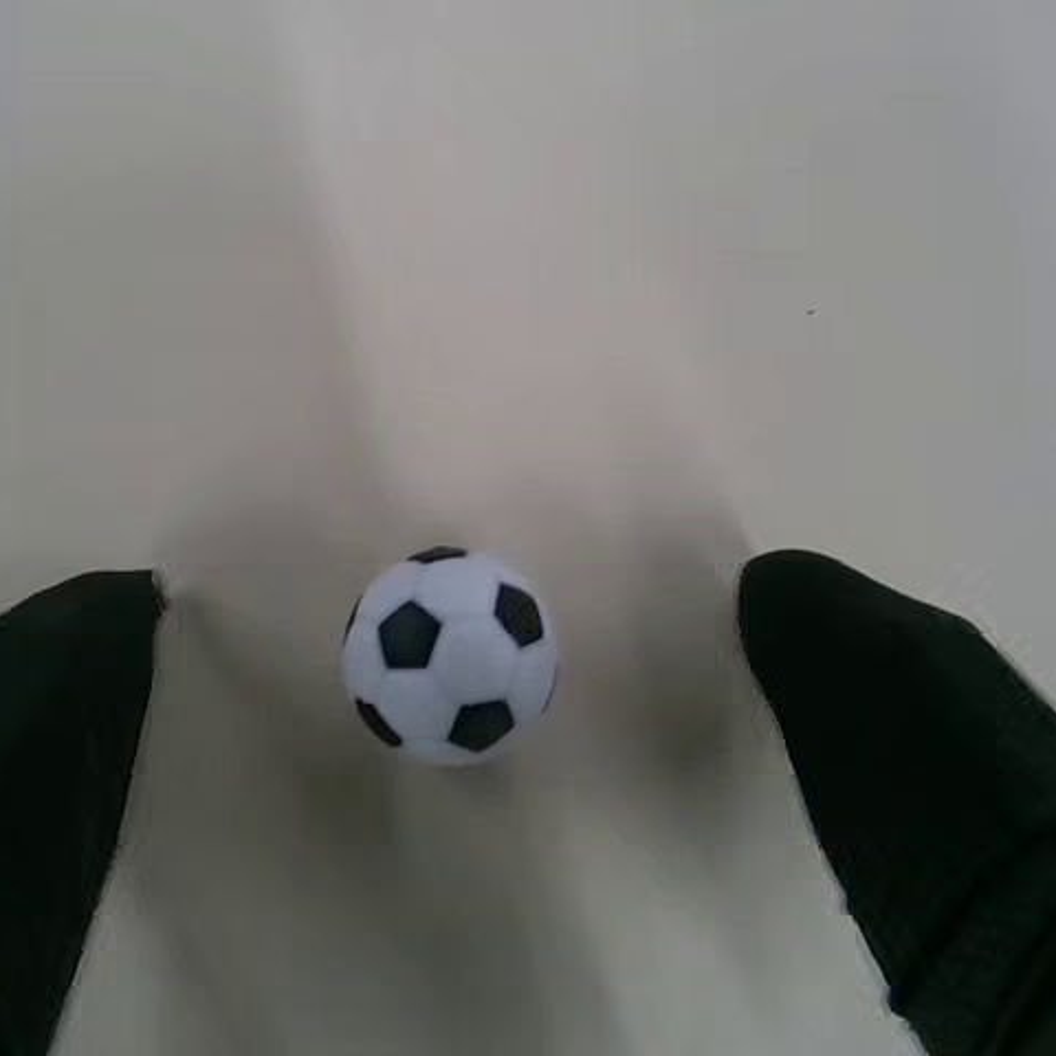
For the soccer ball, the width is 21 millimeters.
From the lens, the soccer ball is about 81 millimeters away.
